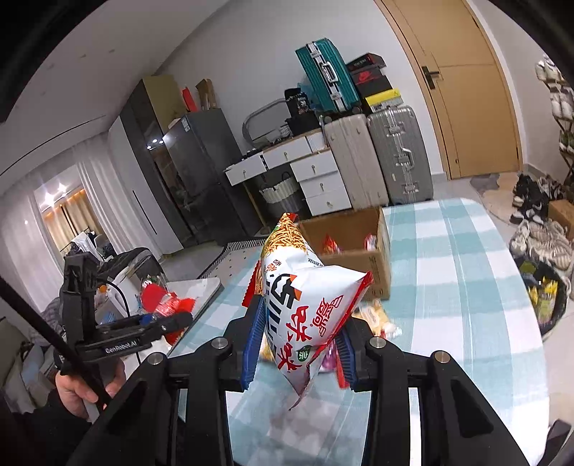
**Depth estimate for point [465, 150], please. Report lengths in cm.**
approximately 152.2 cm

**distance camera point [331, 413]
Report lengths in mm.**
approximately 235 mm

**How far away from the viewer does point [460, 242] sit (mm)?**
approximately 396 mm

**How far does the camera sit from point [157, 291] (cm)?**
approximately 85.9 cm

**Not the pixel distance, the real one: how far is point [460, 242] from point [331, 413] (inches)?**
approximately 17.0 in

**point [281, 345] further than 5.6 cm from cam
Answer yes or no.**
yes

